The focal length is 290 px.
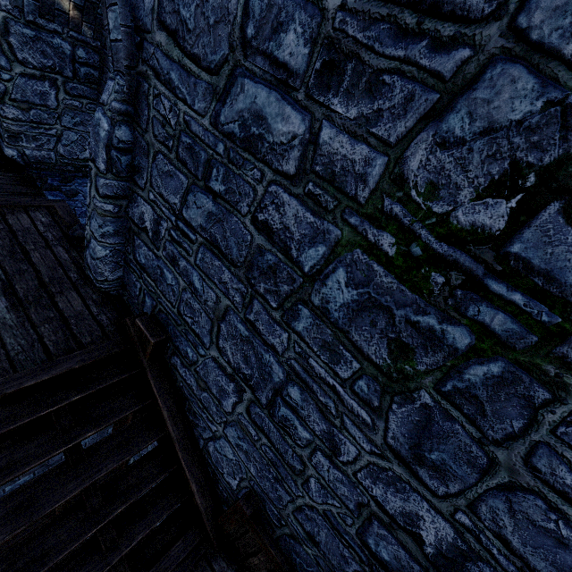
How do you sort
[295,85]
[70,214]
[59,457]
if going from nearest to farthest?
[295,85], [70,214], [59,457]

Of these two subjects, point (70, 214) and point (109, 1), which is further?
point (70, 214)

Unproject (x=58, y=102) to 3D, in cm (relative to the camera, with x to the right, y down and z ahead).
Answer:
(-377, -304, 474)

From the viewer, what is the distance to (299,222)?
189 centimetres

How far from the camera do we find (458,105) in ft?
4.11

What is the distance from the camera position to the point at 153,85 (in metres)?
2.48

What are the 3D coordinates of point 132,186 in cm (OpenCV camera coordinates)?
(-164, -107, 307)

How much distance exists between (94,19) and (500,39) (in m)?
5.83

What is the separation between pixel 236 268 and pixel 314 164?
1.05 m

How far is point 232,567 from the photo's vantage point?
129 inches

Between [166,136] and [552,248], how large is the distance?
280 centimetres

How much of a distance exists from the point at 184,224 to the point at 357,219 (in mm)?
1702

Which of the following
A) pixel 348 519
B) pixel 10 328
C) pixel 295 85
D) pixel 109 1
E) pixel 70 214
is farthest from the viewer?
pixel 70 214

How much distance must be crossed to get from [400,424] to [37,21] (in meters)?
6.59

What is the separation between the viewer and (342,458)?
7.01 feet

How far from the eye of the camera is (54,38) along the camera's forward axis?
423cm

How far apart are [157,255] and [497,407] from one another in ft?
10.1

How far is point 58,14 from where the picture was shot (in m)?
4.09

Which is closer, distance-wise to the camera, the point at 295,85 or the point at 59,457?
the point at 295,85

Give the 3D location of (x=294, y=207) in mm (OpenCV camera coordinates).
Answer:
(56, -517, 1890)

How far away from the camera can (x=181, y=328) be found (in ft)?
10.2

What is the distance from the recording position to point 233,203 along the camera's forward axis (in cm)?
222

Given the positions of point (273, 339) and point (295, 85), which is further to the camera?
point (273, 339)
